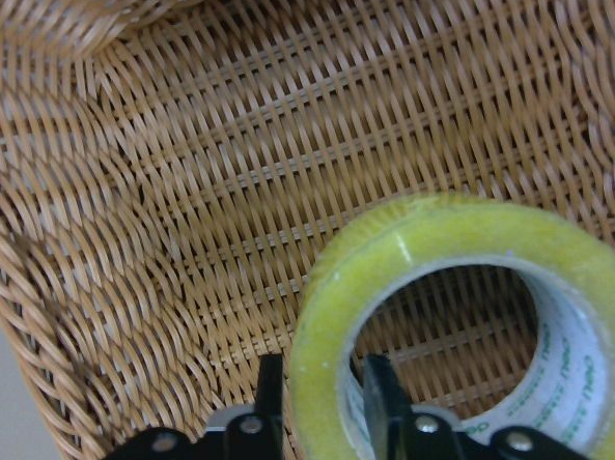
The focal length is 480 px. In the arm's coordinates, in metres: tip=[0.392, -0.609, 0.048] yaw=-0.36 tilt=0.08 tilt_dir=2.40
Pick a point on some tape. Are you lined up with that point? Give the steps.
Tape: at (411, 237)
Going straight down, the gripper lands at: (323, 385)
Error right in the image ≈ 0.027 m
Error up in the image ≈ 0.051 m
Image right, in the arm's axes = (cos(yaw), sin(yaw)) = (cos(-0.36), sin(-0.36)) = (0.936, -0.352)
Image up, in the arm's axes = (-sin(yaw), cos(yaw)) = (0.352, 0.936)
Move = error right · image right + error up · image up = 0.027 · (0.936, -0.352) + 0.051 · (0.352, 0.936) = (0.043, 0.038) m
New position = tip + move = (0.392, -0.609) + (0.043, 0.038) = (0.435, -0.571) m
Length of the move = √(0.043² + 0.038²) = 0.057 m
Lined up (within 0.02 m)? 0.057 ≥ 0.02, so no
